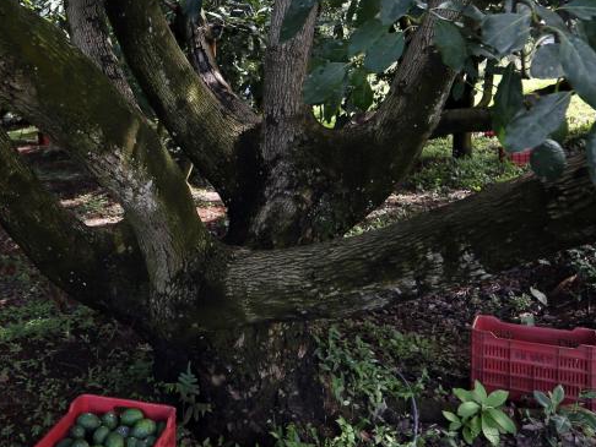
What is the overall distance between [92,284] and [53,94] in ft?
3.37

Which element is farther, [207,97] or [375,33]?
[207,97]

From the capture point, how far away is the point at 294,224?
125 inches

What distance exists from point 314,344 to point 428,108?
1168mm

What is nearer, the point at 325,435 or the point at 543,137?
the point at 543,137

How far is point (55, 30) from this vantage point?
221 cm

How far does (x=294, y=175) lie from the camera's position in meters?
3.17

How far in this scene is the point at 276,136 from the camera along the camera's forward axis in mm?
3170

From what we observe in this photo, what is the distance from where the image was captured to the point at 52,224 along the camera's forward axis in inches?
112

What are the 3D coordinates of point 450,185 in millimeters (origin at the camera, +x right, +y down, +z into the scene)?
(1592, -410, 7680)

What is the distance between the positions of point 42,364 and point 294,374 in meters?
1.37

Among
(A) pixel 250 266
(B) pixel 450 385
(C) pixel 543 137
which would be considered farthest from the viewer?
(B) pixel 450 385

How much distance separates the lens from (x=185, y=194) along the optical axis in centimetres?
278

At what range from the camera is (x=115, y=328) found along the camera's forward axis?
3.99 meters

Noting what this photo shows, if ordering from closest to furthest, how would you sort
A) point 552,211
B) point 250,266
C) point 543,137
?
1. point 543,137
2. point 552,211
3. point 250,266

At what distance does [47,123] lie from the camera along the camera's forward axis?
2.20m

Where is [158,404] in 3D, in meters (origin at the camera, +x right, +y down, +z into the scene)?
(-0.54, 0.70, 2.87)

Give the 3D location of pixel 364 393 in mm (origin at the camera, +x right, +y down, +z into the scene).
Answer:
(302, 773, 3440)

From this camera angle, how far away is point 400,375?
371cm

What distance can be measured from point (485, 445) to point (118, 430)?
156cm

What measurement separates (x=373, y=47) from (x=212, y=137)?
2.05m

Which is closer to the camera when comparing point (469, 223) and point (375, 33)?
point (375, 33)

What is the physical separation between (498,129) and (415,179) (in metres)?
6.41
